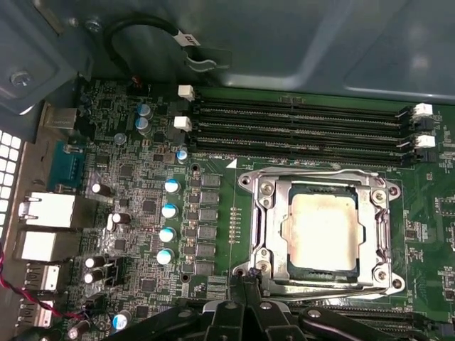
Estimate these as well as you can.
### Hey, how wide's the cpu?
Around 47 mm, I'd say.

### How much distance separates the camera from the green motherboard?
168 mm.

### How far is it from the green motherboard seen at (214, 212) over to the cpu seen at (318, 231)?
Around 62 mm.

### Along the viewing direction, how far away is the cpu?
166 mm from the camera.

